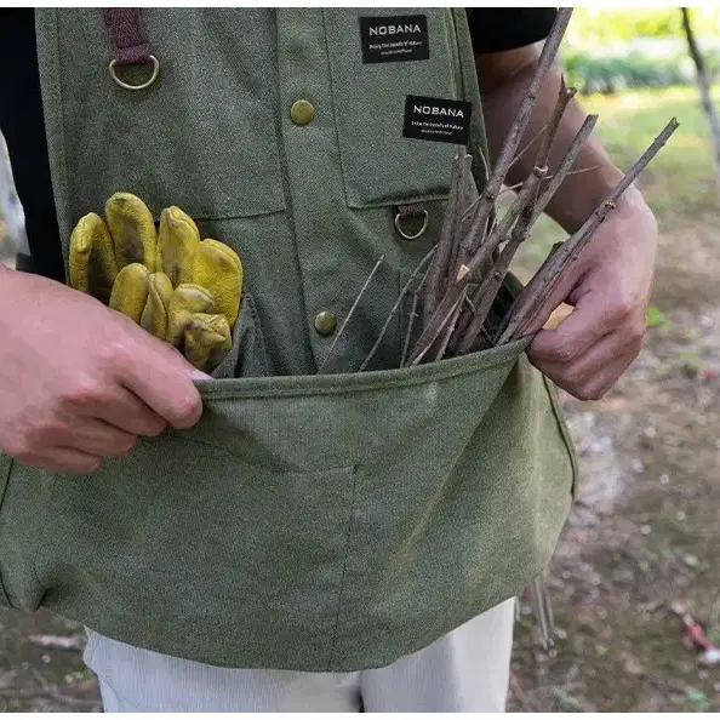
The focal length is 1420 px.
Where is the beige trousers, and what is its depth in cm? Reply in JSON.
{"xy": [270, 691], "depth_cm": 119.4}
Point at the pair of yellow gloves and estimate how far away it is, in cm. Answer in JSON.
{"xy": [160, 276], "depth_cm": 103.2}
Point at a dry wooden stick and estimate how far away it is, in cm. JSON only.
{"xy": [496, 182], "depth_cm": 109.7}
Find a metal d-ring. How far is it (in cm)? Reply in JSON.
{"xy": [142, 84], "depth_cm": 107.2}
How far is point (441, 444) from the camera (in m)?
1.096
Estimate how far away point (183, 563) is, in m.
1.091
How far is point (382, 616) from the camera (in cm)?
111.3
